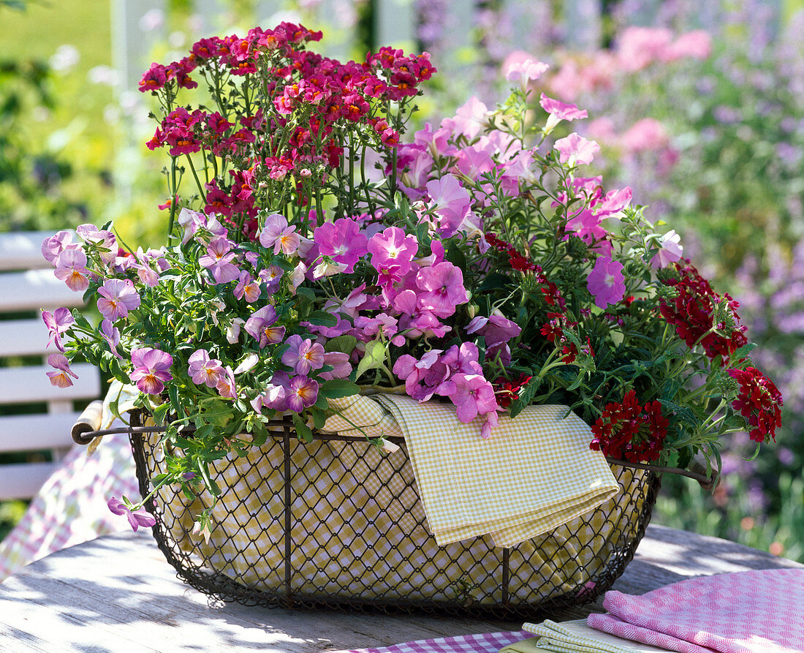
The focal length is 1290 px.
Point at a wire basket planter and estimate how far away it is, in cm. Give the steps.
Location: (373, 535)
Edge pixels: (79, 439), (628, 559)
Apparent size = √((628 − 79)² + (559 − 439)²) = 562 px
True size ≈ 42.8 cm
Depth = focal length × true size / apparent size = 1290 × 42.8 / 562 = 98.2 cm
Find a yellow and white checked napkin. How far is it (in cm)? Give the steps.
Location: (491, 469)
Edge pixels: (324, 425), (612, 495)
Apparent size = √((612 − 324)² + (495 − 425)²) = 296 px
True size ≈ 21.2 cm
Depth = focal length × true size / apparent size = 1290 × 21.2 / 296 = 92.4 cm
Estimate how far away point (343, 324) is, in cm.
92.5
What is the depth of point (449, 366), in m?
0.92
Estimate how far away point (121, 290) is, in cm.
90.7
